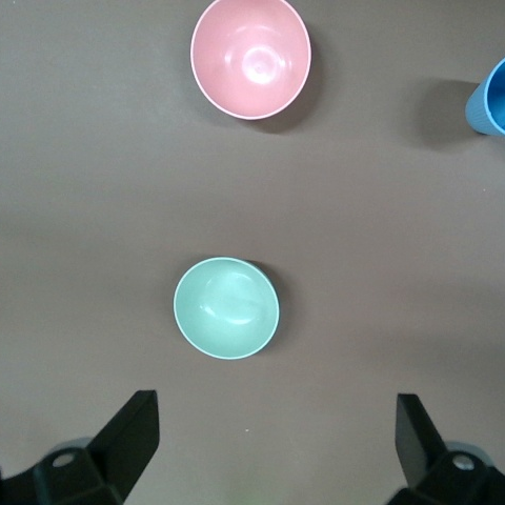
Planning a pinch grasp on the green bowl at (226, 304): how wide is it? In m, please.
Roughly 0.132 metres
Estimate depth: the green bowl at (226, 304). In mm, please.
Roughly 559 millimetres
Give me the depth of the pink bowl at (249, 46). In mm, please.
Roughly 487 millimetres
